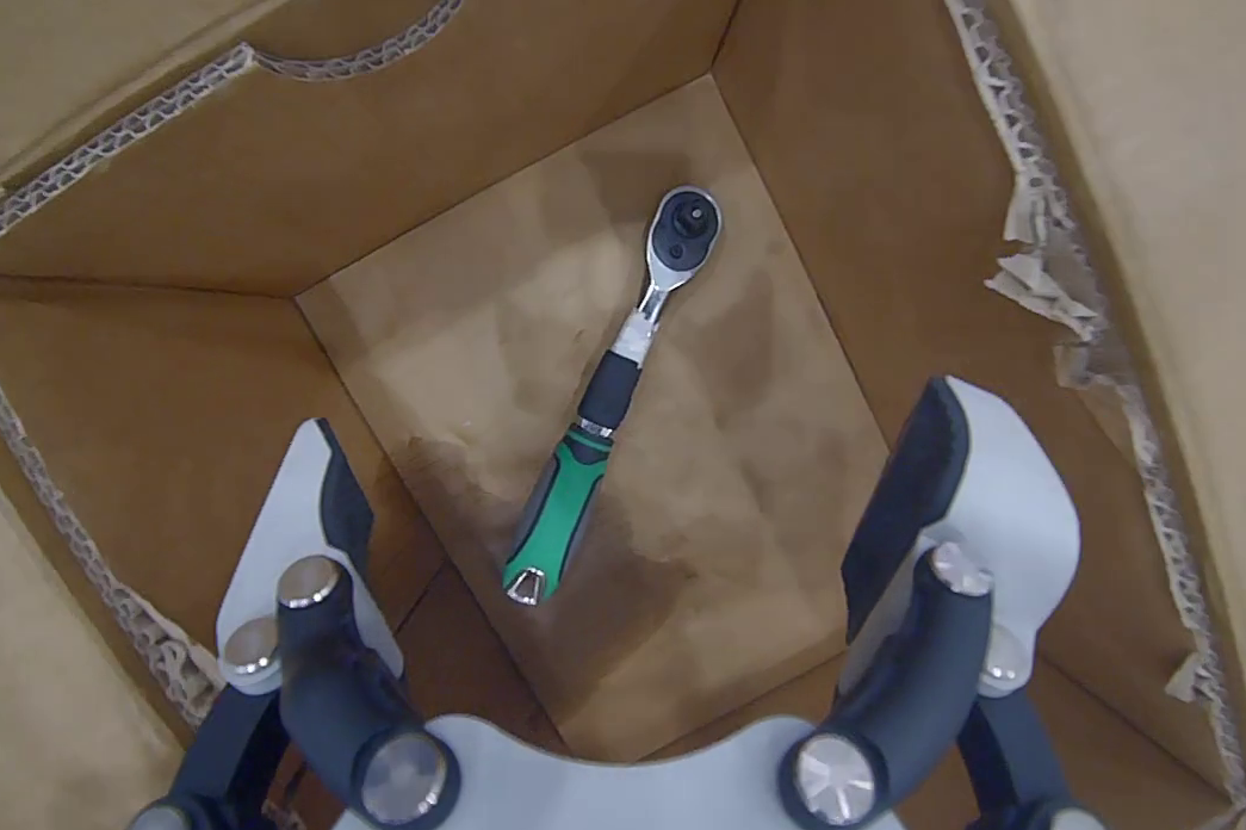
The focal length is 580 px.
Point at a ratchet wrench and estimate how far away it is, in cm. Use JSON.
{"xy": [611, 401], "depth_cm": 25.4}
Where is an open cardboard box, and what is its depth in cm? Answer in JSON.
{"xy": [617, 4], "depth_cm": 16.2}
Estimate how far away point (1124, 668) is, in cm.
16.3
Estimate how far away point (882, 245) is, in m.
0.194
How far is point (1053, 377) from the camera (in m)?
0.142
